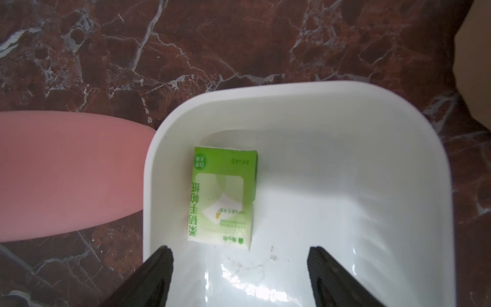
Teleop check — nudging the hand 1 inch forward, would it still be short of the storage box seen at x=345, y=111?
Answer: Yes
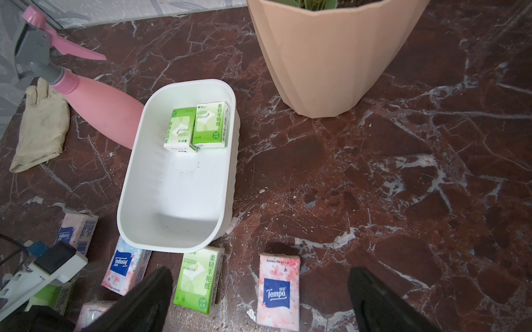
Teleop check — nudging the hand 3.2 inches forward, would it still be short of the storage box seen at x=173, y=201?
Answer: Yes
